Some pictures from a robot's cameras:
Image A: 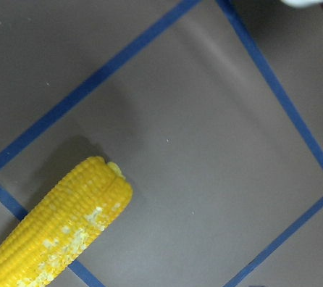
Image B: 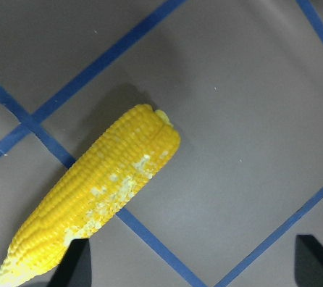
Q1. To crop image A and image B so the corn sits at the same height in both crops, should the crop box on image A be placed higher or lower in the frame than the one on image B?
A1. lower

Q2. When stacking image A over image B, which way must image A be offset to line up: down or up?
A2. up

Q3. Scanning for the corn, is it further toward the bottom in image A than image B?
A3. yes

